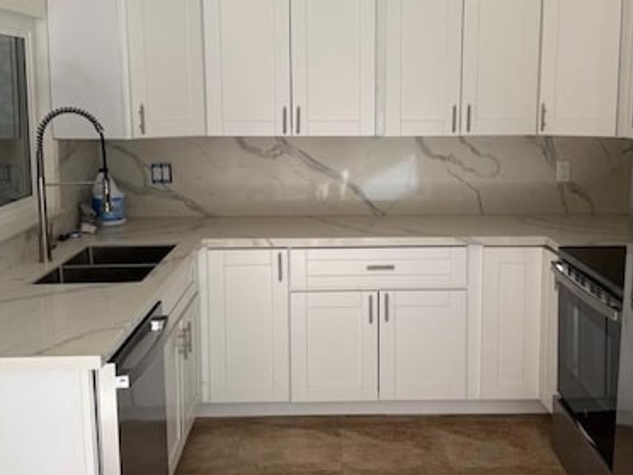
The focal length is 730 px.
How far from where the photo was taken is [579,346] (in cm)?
282

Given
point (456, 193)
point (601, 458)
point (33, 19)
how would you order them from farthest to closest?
point (456, 193) → point (33, 19) → point (601, 458)

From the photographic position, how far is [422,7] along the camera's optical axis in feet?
10.9

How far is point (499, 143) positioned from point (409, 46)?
2.56 feet

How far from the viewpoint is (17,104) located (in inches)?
117

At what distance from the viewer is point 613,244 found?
10.2 ft

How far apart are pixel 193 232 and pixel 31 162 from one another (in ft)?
2.53

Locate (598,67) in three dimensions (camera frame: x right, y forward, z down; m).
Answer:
(1.25, 3.14, -0.75)

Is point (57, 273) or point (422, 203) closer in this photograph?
point (57, 273)

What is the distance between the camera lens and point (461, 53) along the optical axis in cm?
335

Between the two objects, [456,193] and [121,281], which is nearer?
[121,281]

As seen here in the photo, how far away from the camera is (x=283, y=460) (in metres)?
3.09

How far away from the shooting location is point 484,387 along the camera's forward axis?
133 inches

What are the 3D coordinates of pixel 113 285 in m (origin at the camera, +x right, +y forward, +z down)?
(-0.68, 2.51, 0.16)

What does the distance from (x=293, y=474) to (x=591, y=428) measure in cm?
116

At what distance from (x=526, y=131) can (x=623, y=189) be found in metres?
0.74

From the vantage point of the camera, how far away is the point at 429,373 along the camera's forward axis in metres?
3.38

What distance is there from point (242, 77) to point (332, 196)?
814 mm

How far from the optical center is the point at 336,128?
344cm

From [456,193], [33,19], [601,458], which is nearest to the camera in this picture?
[601,458]

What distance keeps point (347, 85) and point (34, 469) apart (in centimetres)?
216

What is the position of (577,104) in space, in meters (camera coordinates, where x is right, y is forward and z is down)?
(1.18, 3.23, -0.60)

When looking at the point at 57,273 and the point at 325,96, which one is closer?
the point at 57,273
